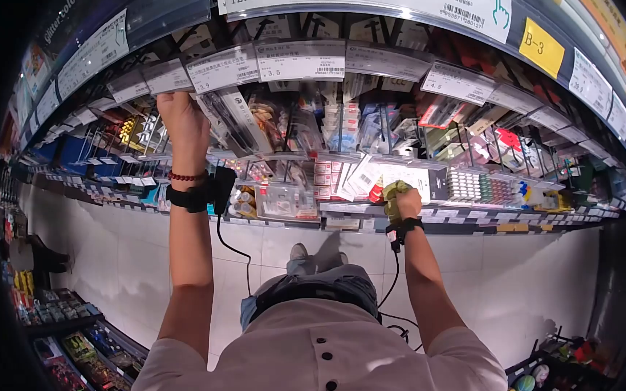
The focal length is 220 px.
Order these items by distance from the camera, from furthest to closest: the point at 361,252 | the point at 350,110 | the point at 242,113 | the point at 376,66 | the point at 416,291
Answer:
the point at 361,252
the point at 350,110
the point at 416,291
the point at 242,113
the point at 376,66

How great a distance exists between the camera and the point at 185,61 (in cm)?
17.2

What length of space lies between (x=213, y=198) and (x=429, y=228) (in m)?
1.19

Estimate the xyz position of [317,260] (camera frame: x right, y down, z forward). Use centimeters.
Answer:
(2.1, 38.1, 126.6)

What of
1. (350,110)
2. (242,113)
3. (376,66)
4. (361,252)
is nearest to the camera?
(376,66)

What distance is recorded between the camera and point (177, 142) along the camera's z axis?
22.8 centimetres

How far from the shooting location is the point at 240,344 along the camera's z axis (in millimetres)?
224

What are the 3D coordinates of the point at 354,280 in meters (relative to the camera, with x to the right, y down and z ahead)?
(0.090, 0.191, 0.467)

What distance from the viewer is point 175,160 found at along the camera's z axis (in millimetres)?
241

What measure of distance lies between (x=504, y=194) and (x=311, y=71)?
2.672ft

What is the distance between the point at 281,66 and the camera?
0.18 metres

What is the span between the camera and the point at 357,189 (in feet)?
2.18

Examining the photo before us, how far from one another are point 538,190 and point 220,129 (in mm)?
1103

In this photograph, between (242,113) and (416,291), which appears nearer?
(242,113)

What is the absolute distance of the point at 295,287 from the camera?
1.393ft

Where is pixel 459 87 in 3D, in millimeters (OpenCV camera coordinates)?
(145, -111, 169)

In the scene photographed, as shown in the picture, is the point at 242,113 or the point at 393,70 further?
the point at 242,113

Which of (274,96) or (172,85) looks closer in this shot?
(172,85)

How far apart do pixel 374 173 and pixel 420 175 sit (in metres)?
0.16

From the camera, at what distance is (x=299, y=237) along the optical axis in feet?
4.37

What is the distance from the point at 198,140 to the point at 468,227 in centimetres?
139.1

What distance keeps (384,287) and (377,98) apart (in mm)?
1119

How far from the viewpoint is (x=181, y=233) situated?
26.9 cm
